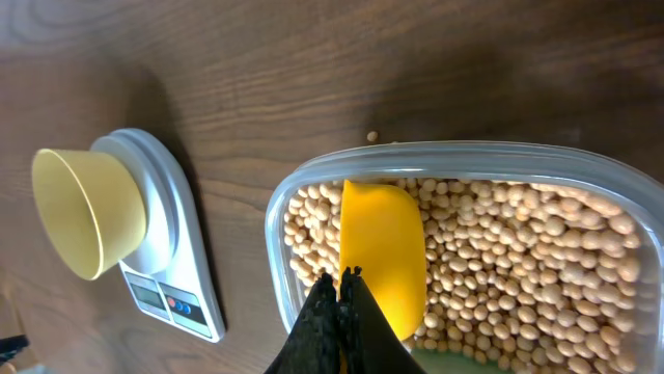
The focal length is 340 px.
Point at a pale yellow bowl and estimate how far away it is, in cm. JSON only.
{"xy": [107, 218], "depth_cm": 26.9}
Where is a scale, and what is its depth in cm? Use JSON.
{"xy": [164, 268], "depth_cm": 33.2}
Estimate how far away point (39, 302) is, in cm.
72.2
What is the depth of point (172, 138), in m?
0.32
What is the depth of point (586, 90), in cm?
14.7
